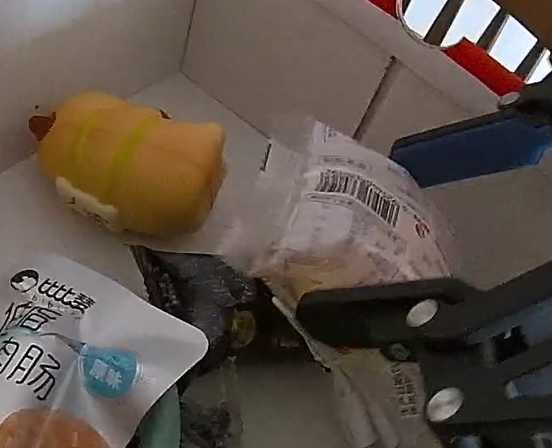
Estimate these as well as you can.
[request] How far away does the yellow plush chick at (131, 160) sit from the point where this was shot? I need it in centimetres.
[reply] Somewhere near 22.0 centimetres.
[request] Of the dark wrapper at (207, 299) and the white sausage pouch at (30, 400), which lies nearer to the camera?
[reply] The white sausage pouch sits closer.
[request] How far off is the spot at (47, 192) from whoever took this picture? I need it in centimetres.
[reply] 25.0 centimetres.
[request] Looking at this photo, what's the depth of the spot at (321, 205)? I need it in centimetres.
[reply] I'd say 17.1 centimetres.
